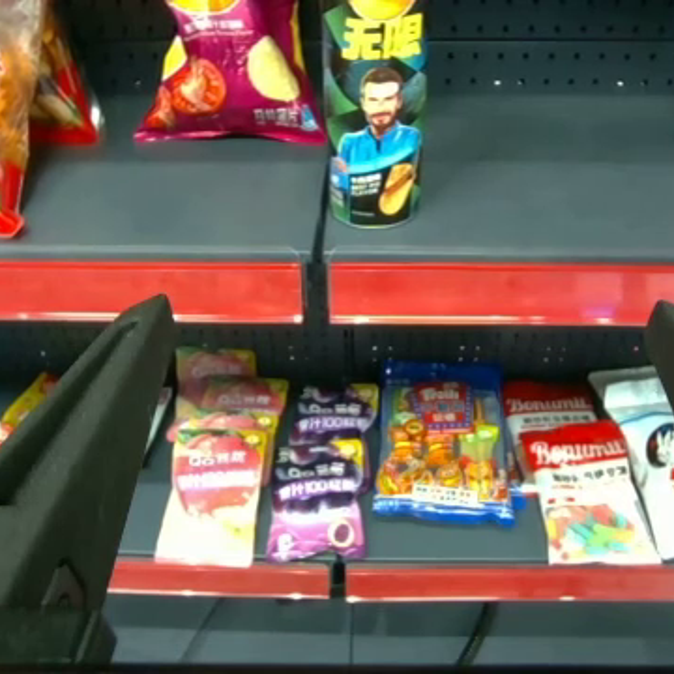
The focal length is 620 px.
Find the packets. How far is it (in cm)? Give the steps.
Position in the image: (425, 440)
Opposite edges: (383, 437), (505, 447)
Size in pixels = √((505 − 383)² + (447 − 437)²) = 122 px
True size ≈ 15.0 cm
Depth = focal length × true size / size in pixels = 620 × 15.0 / 122 = 76.2 cm
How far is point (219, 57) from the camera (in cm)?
49.3
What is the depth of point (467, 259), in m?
0.40
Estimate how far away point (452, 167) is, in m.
0.50
